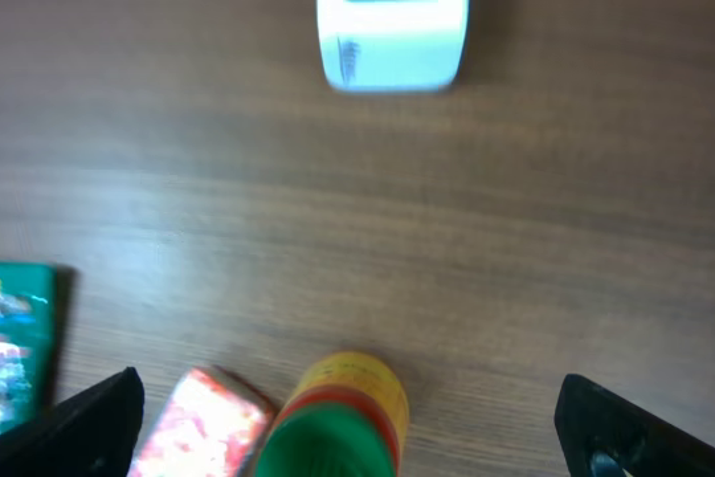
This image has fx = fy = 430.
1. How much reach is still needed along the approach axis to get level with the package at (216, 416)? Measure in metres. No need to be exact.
about 0.11 metres
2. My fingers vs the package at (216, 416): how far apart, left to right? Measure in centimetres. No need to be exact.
left by 8 centimetres
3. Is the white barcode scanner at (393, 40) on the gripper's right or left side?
right
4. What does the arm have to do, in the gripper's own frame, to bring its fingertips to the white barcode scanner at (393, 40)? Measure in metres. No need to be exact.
right by 0.03 metres, up by 0.07 metres and forward by 0.21 metres
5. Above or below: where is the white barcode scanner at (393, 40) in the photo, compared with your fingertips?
above
